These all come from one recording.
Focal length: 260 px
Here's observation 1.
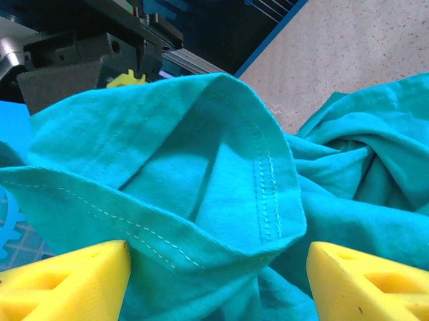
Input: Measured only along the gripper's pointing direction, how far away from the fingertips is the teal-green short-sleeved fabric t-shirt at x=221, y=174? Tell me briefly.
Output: Approximately 27 mm.
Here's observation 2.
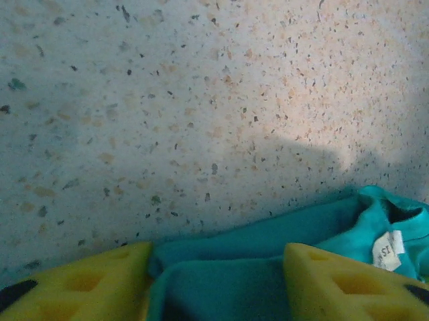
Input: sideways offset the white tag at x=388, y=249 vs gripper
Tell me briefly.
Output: Should be 81 mm right.
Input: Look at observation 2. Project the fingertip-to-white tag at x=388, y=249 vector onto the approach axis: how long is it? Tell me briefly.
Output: Roughly 24 mm.
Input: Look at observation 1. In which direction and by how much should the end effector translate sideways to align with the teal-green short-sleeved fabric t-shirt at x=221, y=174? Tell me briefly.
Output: 1 mm right, roughly.
